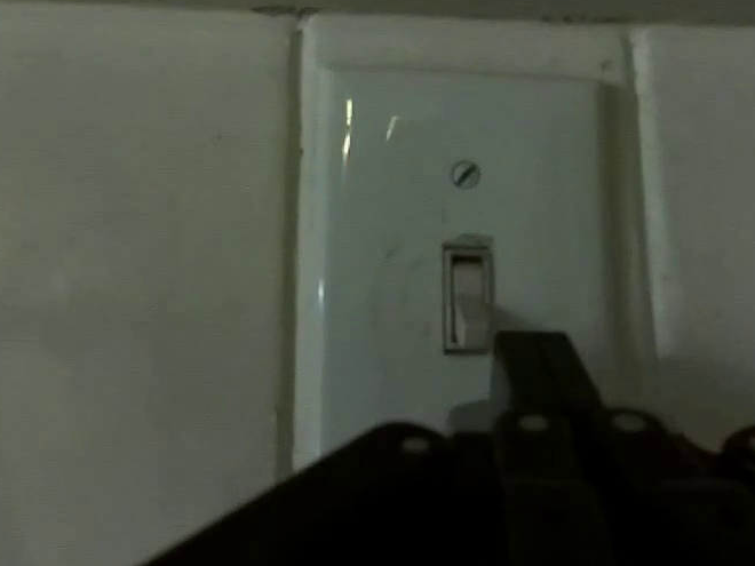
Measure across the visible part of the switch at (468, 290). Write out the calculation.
Actual size: about 2.7 cm
Opposite edges: (467, 236), (470, 354)
Apparent size = sqrt((470 - 467)^2 + (354 - 236)^2) = 118 px
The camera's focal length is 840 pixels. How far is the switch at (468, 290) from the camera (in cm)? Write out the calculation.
Depth = focal length * actual size / apparent size = 840 * 2.7 / 118 = 19.2 cm
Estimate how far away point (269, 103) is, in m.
0.20
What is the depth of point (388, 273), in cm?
19.1
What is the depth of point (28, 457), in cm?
18.0
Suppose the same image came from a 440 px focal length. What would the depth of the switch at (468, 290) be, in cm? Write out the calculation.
Depth = focal length * actual size / apparent size = 440 * 2.7 / 118 = 10.1 cm
